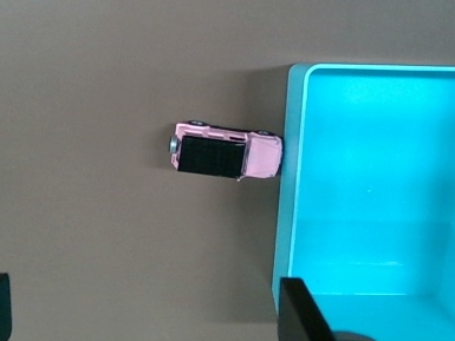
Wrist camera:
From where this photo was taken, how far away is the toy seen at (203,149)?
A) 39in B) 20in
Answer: B
